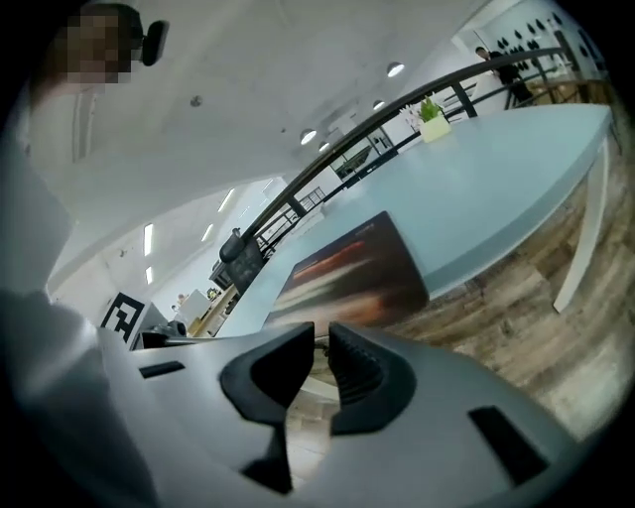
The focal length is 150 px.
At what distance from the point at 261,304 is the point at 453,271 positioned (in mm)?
352

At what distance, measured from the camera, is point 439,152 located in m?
0.290

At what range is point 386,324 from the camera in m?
0.106

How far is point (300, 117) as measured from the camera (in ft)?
11.859

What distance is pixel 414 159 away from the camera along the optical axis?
1.283 ft

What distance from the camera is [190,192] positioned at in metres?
1.786

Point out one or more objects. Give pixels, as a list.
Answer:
- potted plant (430, 109)

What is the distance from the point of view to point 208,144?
210.4cm

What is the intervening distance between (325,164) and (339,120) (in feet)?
19.499

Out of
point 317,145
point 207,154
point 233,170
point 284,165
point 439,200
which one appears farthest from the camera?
point 317,145

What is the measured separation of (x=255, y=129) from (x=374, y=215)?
4.324 meters

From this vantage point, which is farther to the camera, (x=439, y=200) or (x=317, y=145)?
(x=317, y=145)

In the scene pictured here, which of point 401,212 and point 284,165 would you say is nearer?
point 401,212

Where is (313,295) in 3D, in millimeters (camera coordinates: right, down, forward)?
(-13, 63, 200)

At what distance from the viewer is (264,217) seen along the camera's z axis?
1.091 meters

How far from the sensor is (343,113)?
4479mm

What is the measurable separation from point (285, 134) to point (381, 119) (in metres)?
4.510

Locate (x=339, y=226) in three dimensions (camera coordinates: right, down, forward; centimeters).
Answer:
(4.3, -5.6, 36.3)
